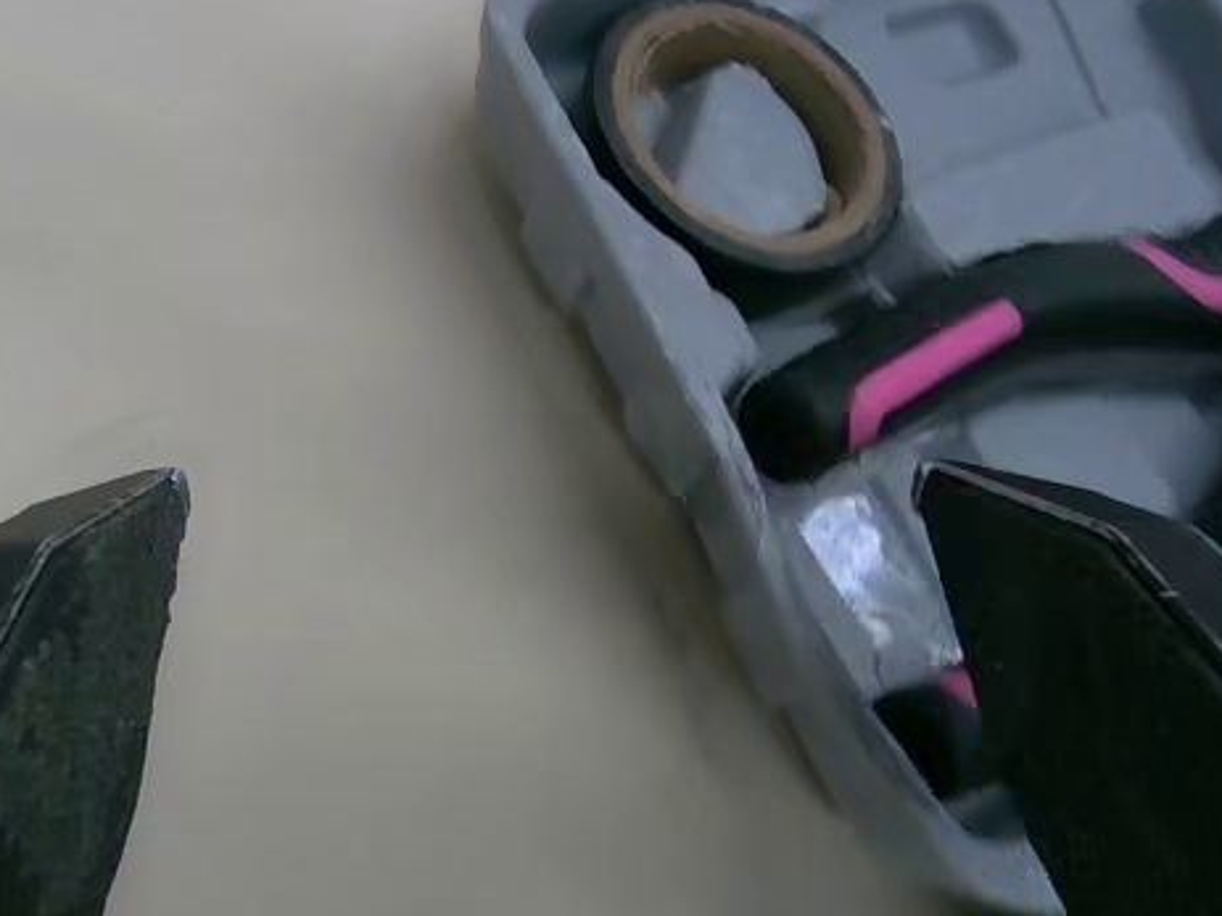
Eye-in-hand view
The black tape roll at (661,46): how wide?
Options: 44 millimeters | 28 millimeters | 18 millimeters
44 millimeters
